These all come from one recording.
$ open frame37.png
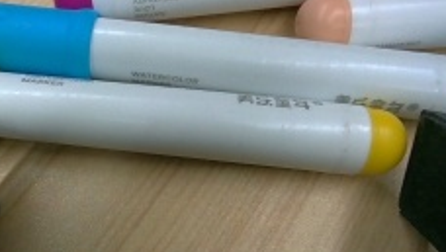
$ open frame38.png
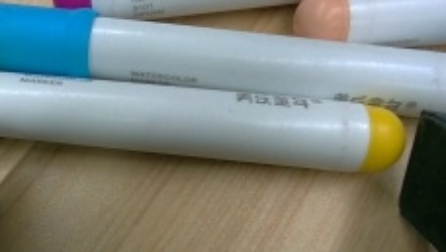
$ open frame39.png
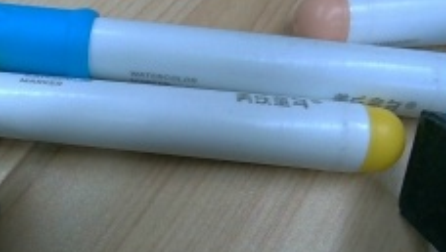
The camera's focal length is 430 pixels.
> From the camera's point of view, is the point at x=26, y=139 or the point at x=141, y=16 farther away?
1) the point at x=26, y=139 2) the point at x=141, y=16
2) the point at x=141, y=16
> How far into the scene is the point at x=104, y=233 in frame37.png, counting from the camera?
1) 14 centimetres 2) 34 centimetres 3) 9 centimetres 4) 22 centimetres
3) 9 centimetres
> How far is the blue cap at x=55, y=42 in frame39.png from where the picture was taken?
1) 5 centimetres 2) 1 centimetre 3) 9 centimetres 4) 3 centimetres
3) 9 centimetres
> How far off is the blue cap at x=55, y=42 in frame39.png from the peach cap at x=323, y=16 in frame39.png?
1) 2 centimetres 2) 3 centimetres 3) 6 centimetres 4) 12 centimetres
3) 6 centimetres
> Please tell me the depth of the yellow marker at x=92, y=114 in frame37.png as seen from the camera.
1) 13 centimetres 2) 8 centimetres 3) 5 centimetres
2) 8 centimetres
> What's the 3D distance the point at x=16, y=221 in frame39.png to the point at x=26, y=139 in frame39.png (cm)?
2 centimetres
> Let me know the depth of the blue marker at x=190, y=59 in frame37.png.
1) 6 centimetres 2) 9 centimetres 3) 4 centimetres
2) 9 centimetres
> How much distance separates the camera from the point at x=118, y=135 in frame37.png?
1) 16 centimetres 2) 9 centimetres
2) 9 centimetres
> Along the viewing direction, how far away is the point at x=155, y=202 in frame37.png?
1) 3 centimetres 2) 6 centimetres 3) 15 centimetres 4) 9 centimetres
4) 9 centimetres
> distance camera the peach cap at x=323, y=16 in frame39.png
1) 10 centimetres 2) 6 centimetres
1) 10 centimetres
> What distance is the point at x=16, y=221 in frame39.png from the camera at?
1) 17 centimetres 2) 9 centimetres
2) 9 centimetres
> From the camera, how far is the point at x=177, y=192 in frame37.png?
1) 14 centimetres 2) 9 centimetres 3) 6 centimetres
2) 9 centimetres
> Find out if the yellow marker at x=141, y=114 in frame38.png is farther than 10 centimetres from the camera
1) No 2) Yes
1) No
